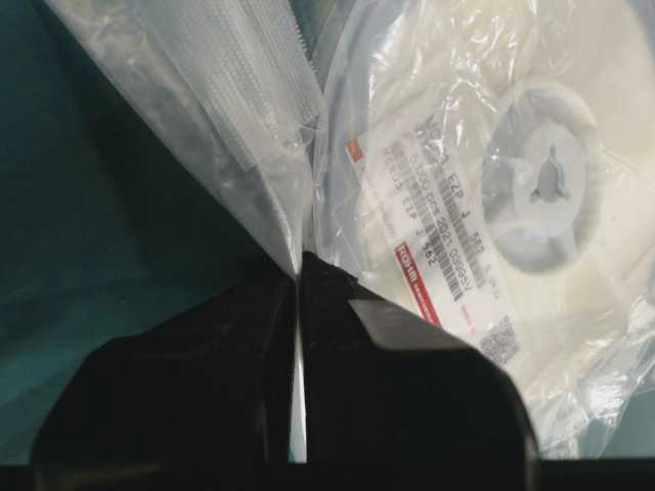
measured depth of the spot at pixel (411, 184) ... 169 millimeters.
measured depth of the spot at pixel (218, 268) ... 146 millimeters.
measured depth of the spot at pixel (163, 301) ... 126 millimeters.
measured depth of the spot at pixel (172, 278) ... 121 millimeters.
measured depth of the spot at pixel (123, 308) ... 116 millimeters.
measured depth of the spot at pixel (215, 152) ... 142 millimeters.
